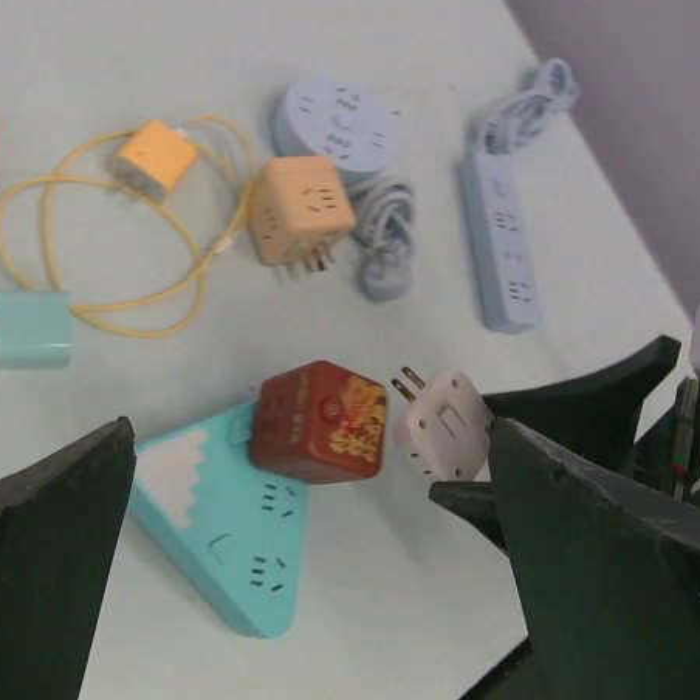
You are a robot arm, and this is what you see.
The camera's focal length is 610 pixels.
Q1. A time-of-flight sensor at the camera times light round trips. Which gives the longer round trip: the round blue socket hub or the red cube at (319, 428)?
A1. the round blue socket hub

Q2. By the rule that equal-sized things look smaller with distance, which of two equal-sized objects at these positions would seem largest, the round blue socket hub or the red cube at (319, 428)?
A2. the red cube

Q3. To make the round blue socket hub's bounding box enclose the white plug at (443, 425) as well, do you extend it on the left or right side?
A3. right

Q4. With x increasing to the right across the image, is the x-coordinate of the red cube at (319, 428) less than that of the white plug?
A4. yes

Q5. Swiping the pale blue power strip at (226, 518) away from the gripper: left or right, from the camera's view?
A5. left

Q6. Measuring the pale blue power strip's sideways offset from the gripper along the camera's right-to-left axis, is it negative or positive?
A6. positive

